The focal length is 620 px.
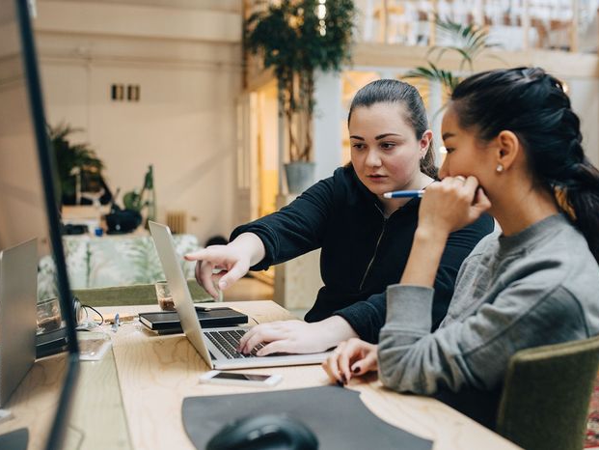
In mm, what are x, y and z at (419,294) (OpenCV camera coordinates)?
(195, 113, 1021)

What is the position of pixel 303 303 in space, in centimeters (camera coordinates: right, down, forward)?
(3, 69, 543)

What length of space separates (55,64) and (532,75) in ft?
27.7

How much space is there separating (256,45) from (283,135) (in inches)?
64.9

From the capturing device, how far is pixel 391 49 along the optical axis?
20.2 ft

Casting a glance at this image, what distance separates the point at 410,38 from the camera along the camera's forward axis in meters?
7.16

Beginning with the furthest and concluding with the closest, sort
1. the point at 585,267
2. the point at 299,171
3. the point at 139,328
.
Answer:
the point at 299,171 → the point at 139,328 → the point at 585,267

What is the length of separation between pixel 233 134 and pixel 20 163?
29.3 ft

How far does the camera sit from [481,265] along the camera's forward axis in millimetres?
1198

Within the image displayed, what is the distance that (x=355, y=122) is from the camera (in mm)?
1671

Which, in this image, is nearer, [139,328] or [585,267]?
[585,267]

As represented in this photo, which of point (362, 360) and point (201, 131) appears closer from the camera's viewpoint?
point (362, 360)

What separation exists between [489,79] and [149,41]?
8.29m

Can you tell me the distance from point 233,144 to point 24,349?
28.0 ft

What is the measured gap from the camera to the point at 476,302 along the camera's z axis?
1110mm

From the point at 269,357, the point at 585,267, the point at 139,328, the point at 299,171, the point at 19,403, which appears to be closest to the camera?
the point at 19,403

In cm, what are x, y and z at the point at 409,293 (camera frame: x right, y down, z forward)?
(18, 11, 102)

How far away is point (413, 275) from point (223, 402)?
369 millimetres

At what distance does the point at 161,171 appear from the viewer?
8.87 meters

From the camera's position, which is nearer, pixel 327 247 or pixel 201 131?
pixel 327 247

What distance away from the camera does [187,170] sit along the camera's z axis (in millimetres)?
8976

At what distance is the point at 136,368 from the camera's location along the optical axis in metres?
1.18

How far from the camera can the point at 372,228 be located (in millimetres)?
1748
